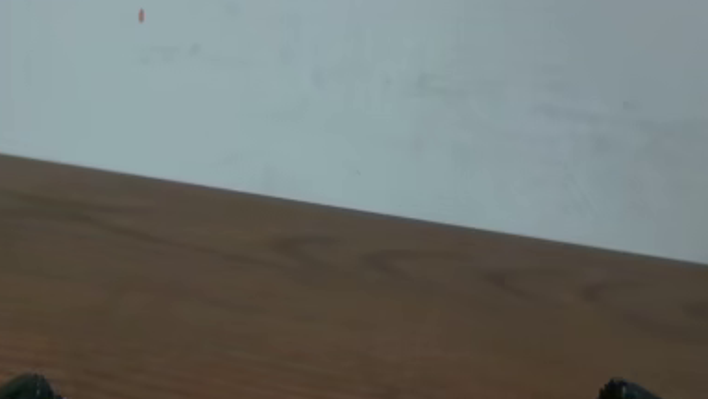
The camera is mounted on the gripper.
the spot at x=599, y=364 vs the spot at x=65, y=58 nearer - the spot at x=599, y=364
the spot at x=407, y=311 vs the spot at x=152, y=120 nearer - the spot at x=407, y=311
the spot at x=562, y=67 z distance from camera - 584 mm
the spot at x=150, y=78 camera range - 576 mm
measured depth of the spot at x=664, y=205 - 650 mm
